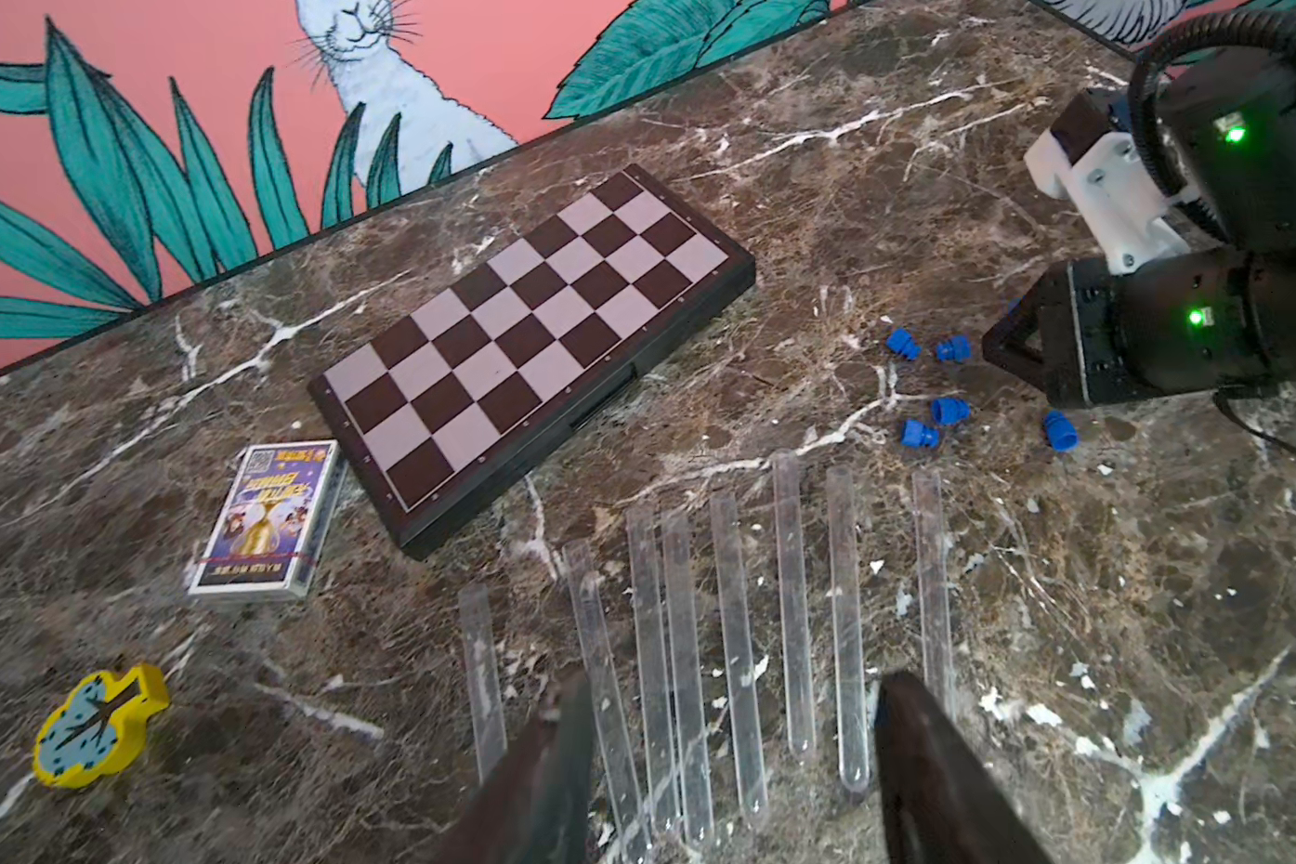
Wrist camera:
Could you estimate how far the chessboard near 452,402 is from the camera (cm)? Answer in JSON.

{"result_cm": 39.8}

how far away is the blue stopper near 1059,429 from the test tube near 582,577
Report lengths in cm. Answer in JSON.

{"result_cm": 29.4}

